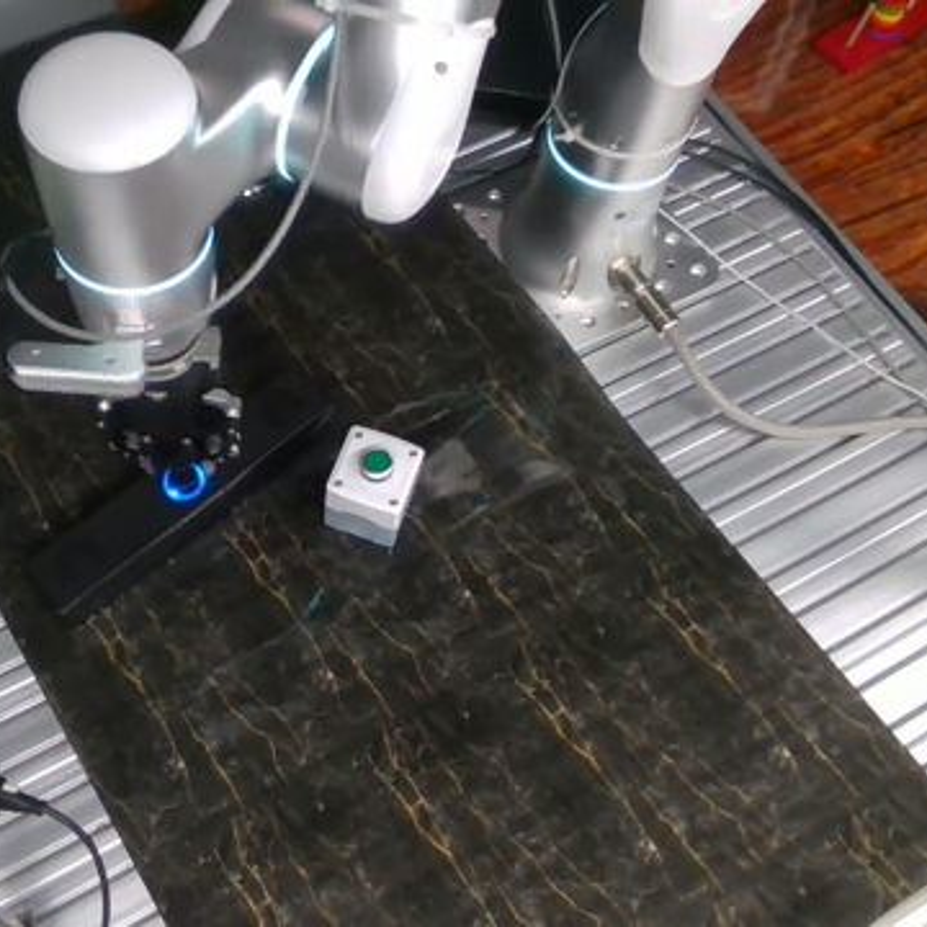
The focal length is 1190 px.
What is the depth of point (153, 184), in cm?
64.9
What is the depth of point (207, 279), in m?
0.766
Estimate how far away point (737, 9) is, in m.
0.918
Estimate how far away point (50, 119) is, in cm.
60.6
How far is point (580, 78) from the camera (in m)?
1.016
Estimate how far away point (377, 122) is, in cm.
67.2
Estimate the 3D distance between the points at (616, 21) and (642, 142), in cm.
12.1
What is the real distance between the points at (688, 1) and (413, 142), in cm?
34.8
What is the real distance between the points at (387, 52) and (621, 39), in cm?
37.3
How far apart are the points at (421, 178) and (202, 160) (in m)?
0.128
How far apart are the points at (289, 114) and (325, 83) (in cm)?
2.8
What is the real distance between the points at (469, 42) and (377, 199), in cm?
10.0
